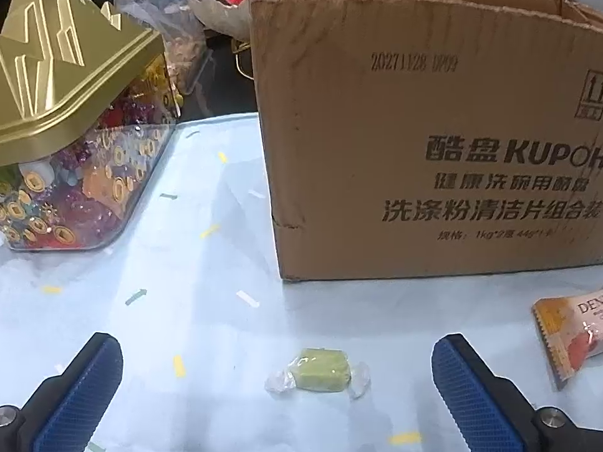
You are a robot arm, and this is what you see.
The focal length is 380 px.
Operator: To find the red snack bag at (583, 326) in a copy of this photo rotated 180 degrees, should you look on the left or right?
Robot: Left
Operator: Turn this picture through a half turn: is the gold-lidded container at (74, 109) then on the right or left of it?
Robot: Right
